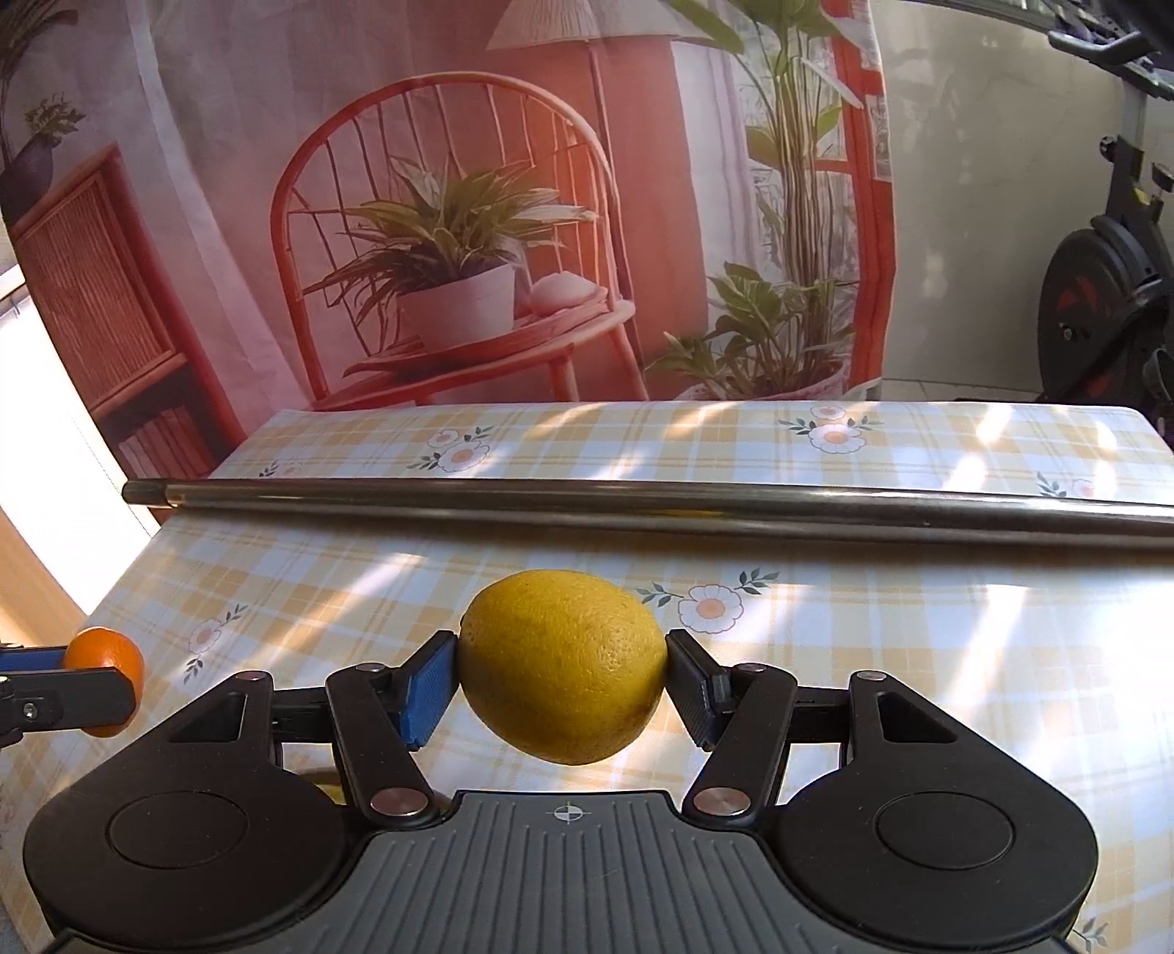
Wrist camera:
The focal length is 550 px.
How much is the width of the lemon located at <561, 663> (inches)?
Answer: 1.9
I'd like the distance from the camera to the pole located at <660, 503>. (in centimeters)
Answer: 28.5
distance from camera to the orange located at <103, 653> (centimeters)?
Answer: 13.0
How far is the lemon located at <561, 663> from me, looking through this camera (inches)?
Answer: 4.5
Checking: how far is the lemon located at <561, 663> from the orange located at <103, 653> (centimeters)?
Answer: 15.4
